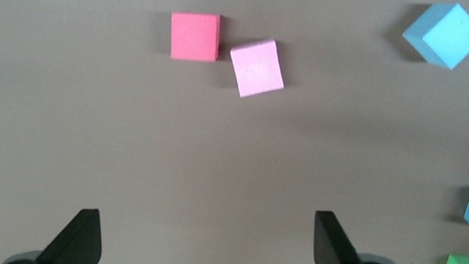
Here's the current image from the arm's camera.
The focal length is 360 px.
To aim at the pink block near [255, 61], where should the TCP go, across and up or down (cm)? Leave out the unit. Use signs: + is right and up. +4.4, +7.7
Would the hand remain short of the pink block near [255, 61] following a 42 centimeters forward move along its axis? No
